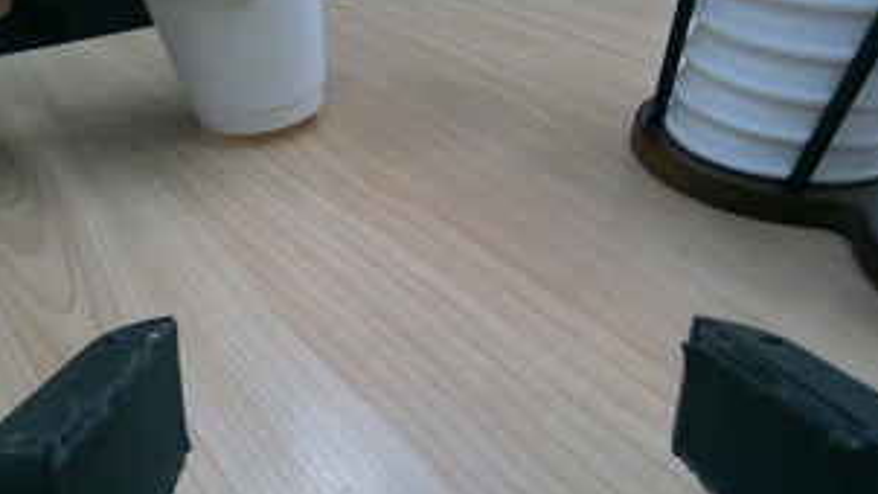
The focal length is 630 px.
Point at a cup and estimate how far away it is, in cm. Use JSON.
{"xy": [239, 33], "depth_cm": 24.8}
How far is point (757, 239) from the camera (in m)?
0.224
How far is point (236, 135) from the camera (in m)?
0.287
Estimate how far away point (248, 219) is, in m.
0.235
